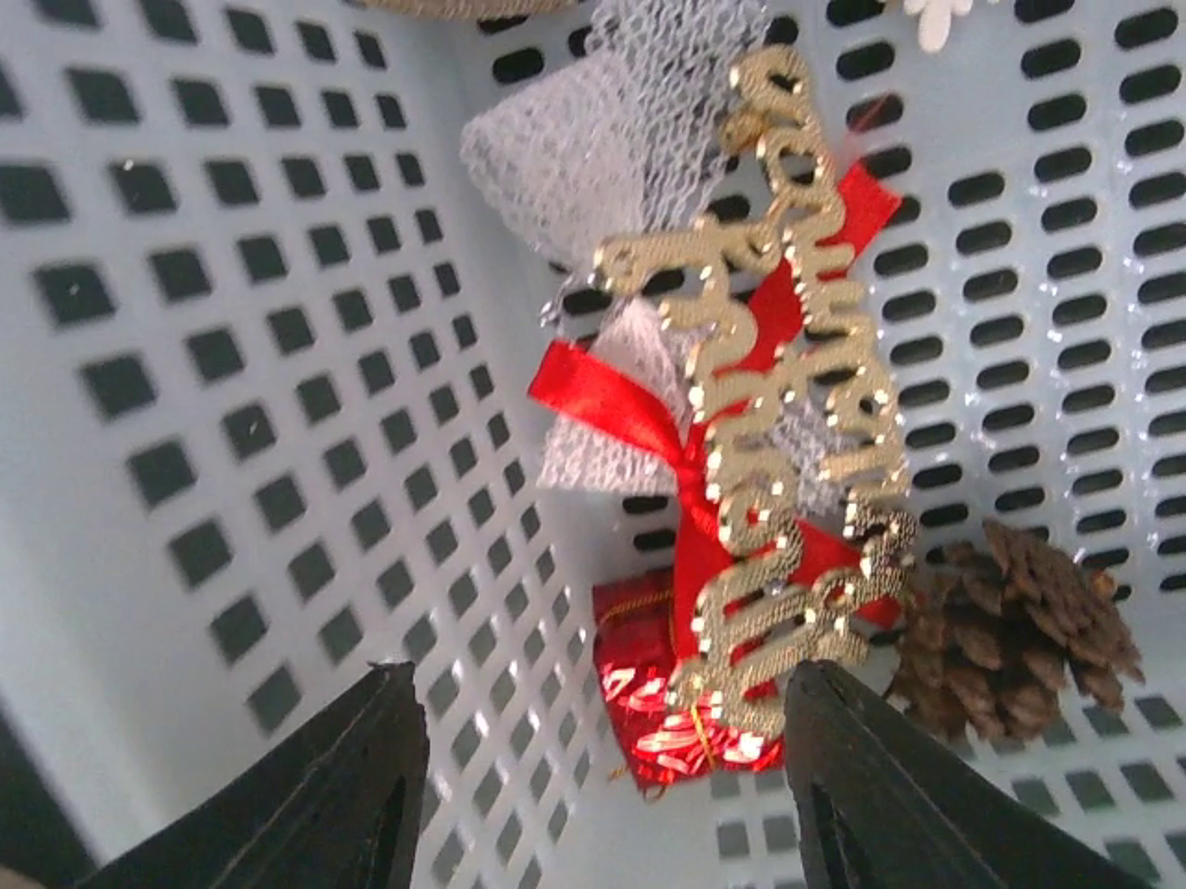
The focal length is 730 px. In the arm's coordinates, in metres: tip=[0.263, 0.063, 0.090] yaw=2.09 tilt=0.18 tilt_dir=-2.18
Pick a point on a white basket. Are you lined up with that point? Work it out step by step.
White basket: pixel (195, 334)
Going straight down, the gripper lands at: (629, 499)
Gap right in the picture ≈ -0.050 m
Gap up in the picture ≈ 0.048 m
Picture right, in the arm's axes = (cos(yaw), sin(yaw)) = (cos(2.09), sin(2.09)) = (-0.496, 0.868)
Picture up, in the arm's axes = (-sin(yaw), cos(yaw)) = (-0.868, -0.496)
Move = gap right * picture right + gap up * picture up = -0.050 * (-0.496, 0.868) + 0.048 * (-0.868, -0.496) = (-0.017, -0.067) m
New position = tip + move = (0.263, 0.063) + (-0.017, -0.067) = (0.246, -0.004) m
Length of the move = sqrt((-0.017)^2 + (-0.067)^2) = 0.069 m
Lined up (within 0.02 m)? 0.069 >= 0.02, so no
